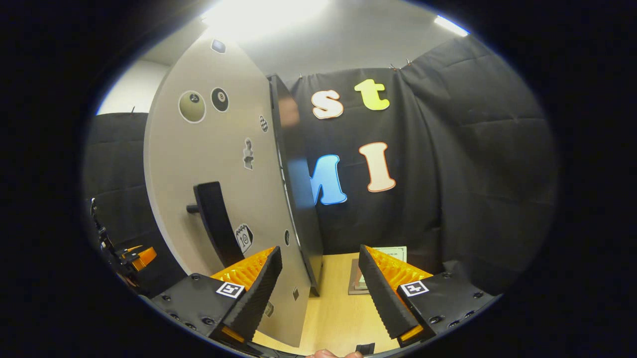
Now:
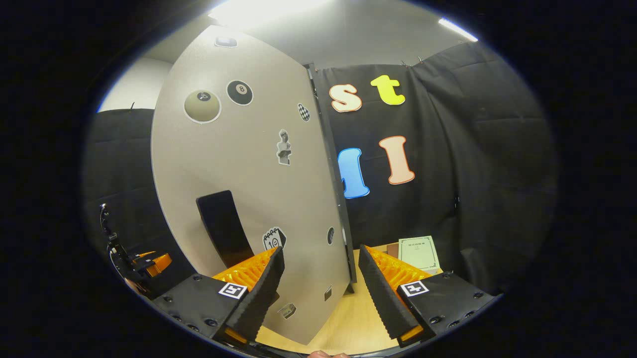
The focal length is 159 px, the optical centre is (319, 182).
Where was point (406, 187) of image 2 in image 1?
[387, 195]
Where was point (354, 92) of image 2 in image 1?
[336, 98]
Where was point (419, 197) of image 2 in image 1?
[401, 206]
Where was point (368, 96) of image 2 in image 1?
[351, 102]
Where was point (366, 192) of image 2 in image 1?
[343, 198]
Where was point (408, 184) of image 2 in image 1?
[389, 192]
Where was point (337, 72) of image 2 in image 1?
[321, 78]
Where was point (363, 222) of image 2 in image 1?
[339, 229]
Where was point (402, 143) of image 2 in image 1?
[383, 150]
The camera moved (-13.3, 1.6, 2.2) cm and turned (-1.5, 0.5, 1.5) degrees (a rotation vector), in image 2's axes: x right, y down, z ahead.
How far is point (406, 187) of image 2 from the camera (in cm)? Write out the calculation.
Same point in image 1: (387, 195)
Lens distortion: too large to triangulate
Depth by eye ≈ 84.3 cm
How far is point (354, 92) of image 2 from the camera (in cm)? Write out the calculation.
Same point in image 1: (336, 98)
Lens distortion: too large to triangulate
Depth by eye ≈ 82.1 cm
